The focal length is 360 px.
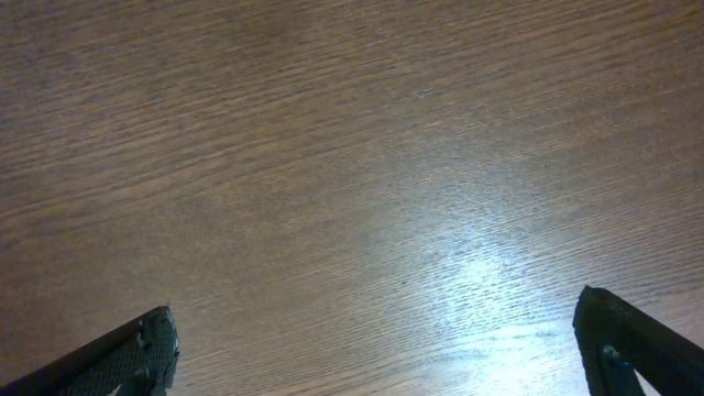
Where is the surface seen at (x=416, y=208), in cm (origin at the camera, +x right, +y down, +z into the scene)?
(3.9, 0.7, 20.6)

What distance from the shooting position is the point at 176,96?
0.174 metres

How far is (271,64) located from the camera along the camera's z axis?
0.175 metres

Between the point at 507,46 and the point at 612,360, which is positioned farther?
the point at 507,46

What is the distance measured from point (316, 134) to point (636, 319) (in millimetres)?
150

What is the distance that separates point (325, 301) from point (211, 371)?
0.085m

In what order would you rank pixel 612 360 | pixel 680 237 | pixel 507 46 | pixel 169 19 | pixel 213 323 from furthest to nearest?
pixel 680 237 → pixel 213 323 → pixel 507 46 → pixel 169 19 → pixel 612 360

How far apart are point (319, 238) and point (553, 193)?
0.142 m

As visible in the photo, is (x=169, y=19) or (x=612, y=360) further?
(x=169, y=19)

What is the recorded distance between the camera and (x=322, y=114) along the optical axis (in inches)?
7.26

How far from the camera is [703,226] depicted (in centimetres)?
23.3

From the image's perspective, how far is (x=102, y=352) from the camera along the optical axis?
68 millimetres

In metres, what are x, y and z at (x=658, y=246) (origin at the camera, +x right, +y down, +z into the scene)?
(0.205, 0.033, 0.234)

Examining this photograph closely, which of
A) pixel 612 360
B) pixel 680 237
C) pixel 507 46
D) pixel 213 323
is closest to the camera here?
pixel 612 360

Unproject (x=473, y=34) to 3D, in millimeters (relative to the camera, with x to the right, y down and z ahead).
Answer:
(64, -83, 181)

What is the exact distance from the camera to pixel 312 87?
0.180m

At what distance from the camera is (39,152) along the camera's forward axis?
0.570ft

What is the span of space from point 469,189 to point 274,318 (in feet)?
0.456

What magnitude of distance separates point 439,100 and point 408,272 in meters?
0.102

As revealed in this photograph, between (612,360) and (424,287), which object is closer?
(612,360)

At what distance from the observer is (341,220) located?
7.98 inches

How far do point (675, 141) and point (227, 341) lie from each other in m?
0.297

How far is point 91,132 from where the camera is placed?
0.174 m
